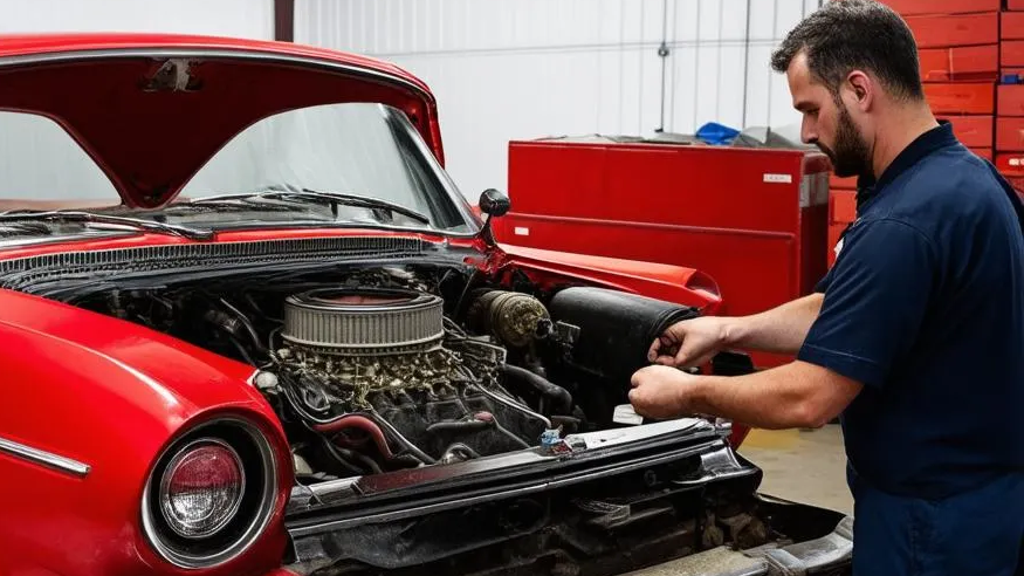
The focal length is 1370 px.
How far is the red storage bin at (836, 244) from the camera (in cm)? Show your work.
Edge pixels: (832, 226), (829, 268)
True span ≈ 23.9 cm
Apparent span = √((832 − 829)² + (268 − 226)²) = 42 px
Distance from the camera = focal length × true span / apparent span = 1370 × 23.9 / 42 = 779.6 cm
